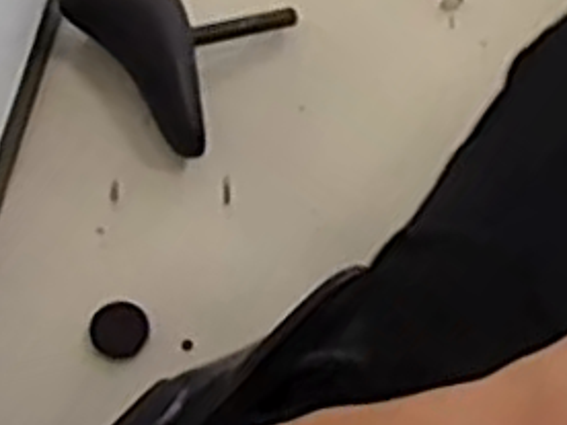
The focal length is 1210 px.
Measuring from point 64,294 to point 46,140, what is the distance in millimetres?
168

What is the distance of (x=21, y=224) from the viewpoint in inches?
47.87

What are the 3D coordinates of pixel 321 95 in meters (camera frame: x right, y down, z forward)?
(0.040, -0.122, 1.263)

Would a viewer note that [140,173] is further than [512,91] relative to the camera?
Yes

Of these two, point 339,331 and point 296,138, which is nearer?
point 339,331

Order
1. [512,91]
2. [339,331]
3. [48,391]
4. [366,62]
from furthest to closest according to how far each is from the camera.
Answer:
[366,62] > [48,391] > [512,91] > [339,331]

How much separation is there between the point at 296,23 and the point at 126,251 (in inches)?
12.09

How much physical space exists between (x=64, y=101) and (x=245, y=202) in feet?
0.736

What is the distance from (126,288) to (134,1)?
0.919 ft

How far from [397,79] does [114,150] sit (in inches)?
12.02

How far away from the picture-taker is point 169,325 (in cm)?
116.9

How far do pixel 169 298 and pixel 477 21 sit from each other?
45.3cm

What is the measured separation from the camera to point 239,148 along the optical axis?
1.238m

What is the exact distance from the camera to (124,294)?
1.181 m

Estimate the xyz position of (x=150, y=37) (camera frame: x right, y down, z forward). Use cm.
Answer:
(-12.9, -17.0, 117.7)

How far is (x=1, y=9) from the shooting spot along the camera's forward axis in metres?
1.102

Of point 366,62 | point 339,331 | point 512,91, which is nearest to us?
point 339,331

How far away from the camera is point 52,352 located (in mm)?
1169

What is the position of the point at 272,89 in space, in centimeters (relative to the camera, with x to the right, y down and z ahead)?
(-1.2, -12.9, 126.3)

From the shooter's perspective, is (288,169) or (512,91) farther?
(288,169)

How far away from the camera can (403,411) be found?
0.404 meters

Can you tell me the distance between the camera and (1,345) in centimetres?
116.9

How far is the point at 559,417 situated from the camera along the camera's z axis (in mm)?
382
